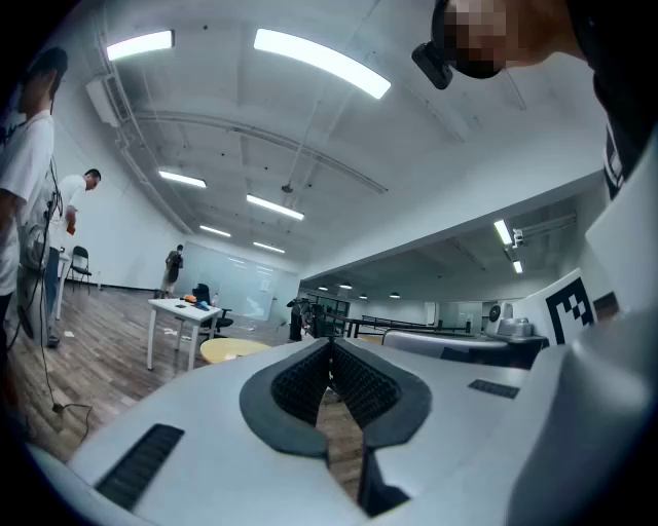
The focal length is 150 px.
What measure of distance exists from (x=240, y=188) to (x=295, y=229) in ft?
8.464

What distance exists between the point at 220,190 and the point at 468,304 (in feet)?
36.525

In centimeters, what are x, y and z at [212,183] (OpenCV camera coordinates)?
(-355.3, -240.2, 372.2)

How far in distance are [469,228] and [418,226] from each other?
26.29 inches

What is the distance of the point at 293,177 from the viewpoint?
3.281 m

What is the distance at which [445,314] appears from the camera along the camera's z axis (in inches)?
265.89

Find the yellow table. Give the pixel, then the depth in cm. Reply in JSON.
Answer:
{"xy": [232, 349], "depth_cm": 93.1}

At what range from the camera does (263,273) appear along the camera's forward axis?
22.104 ft

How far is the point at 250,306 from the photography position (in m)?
6.140

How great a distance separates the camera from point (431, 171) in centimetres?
187.8

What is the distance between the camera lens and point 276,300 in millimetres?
6679

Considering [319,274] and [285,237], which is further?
[285,237]

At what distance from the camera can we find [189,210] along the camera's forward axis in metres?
4.543

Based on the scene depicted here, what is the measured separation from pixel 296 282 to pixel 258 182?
4.801 m

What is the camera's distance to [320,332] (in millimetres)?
1888

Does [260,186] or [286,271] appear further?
[286,271]

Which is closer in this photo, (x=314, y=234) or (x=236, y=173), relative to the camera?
(x=236, y=173)

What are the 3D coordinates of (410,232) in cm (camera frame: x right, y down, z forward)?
(115.0, -43.2, 205.9)
